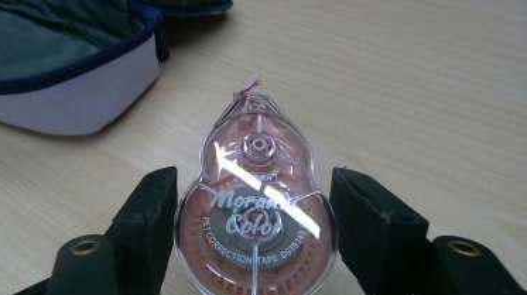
Operator: I'm wondering whether the pink correction tape dispenser near 257,236 is less wide than 10 cm.
Robot: Yep.
Operator: Checking: how far is the pink correction tape dispenser near 257,236 from my camera right now? Use a full sentence.
Robot: The distance from the camera to the pink correction tape dispenser near 257,236 comes out to 7.6 cm.
